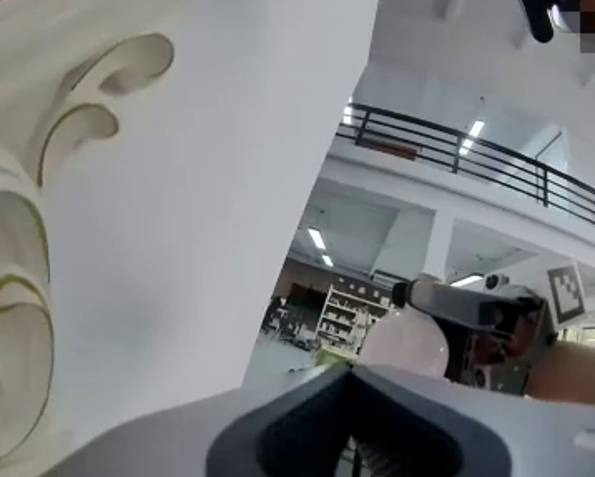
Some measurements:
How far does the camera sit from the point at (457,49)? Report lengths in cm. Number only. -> 316.7
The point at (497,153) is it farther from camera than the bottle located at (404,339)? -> yes
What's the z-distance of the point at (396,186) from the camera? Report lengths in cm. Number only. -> 265.3
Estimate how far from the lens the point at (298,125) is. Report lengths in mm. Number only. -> 507
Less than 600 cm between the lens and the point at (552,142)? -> yes
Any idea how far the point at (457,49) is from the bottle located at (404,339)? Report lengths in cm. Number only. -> 521.5
